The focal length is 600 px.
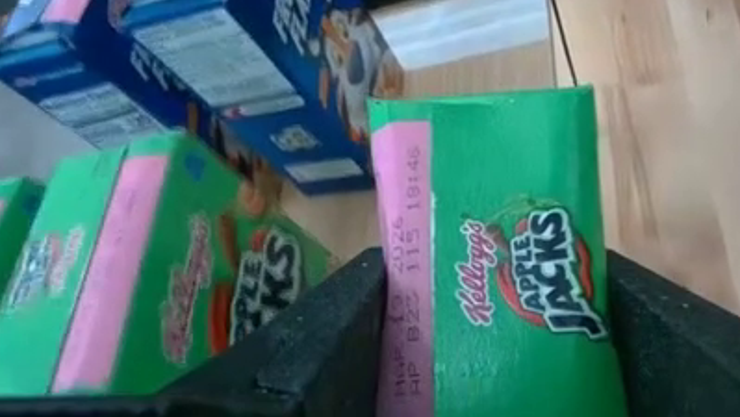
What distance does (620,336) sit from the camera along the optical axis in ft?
0.292

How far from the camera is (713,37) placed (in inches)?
15.43

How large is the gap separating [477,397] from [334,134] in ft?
0.533

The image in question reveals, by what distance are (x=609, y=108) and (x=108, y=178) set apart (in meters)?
0.349

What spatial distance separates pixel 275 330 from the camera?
0.076 metres

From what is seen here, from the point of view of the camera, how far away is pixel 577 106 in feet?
0.322

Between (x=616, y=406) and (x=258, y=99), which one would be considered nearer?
(x=616, y=406)

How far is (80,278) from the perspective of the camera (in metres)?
0.137

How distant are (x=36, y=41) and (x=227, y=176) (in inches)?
3.68

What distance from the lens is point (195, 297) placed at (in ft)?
0.488

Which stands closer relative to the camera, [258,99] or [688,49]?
[258,99]

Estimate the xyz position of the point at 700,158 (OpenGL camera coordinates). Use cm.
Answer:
(20.9, 3.1, -35.8)

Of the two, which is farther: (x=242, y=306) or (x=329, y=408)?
(x=242, y=306)

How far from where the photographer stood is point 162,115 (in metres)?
0.235

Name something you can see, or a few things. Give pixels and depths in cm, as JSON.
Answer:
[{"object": "small green cardboard cereal box", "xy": [503, 301], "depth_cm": 8.9}]

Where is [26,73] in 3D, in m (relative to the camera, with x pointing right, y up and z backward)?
(-0.117, 0.047, -0.216)

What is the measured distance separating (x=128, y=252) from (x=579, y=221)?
0.097 metres

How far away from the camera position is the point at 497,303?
8.9 cm
